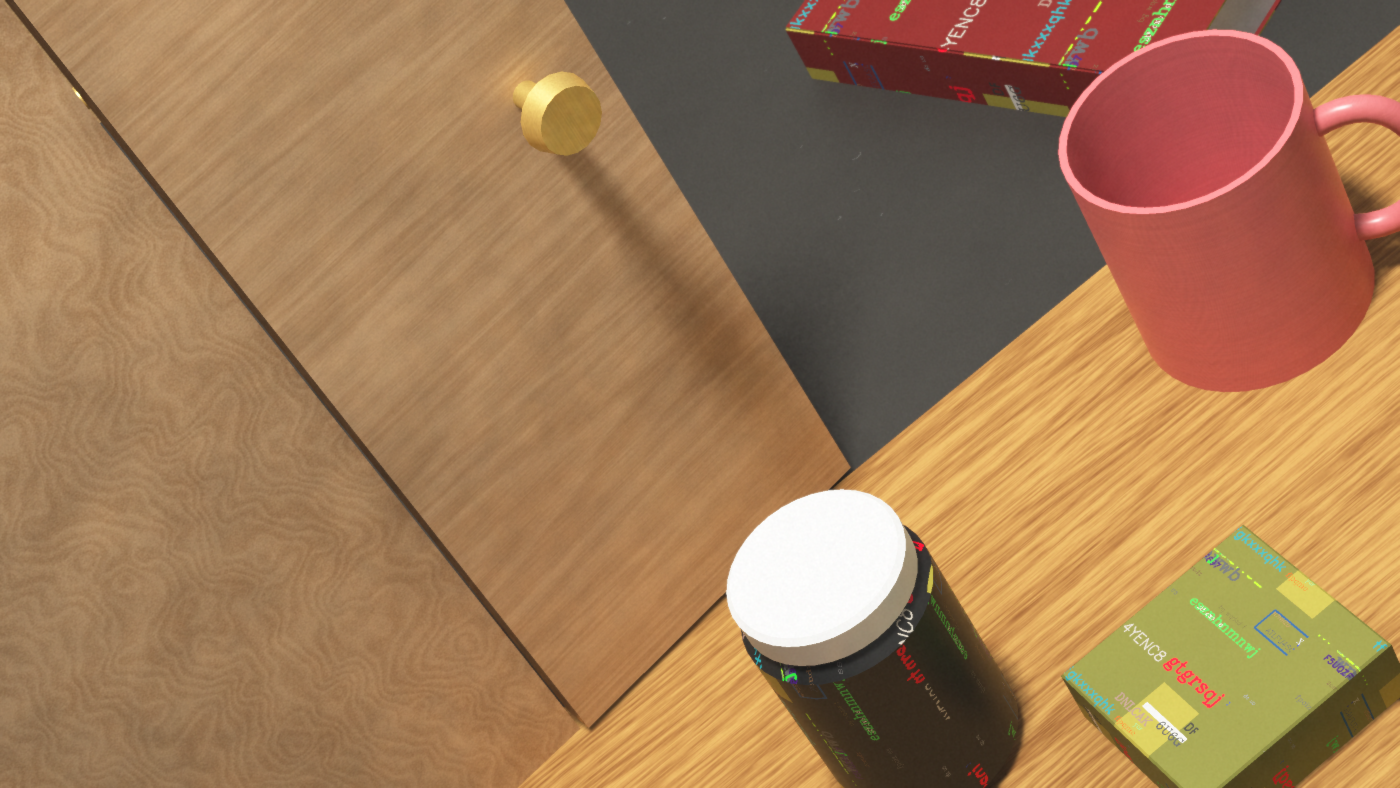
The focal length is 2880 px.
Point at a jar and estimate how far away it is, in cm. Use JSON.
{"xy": [870, 647], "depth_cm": 94.0}
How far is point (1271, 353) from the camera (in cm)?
105.4
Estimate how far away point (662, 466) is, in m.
1.066
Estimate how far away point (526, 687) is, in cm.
107.6
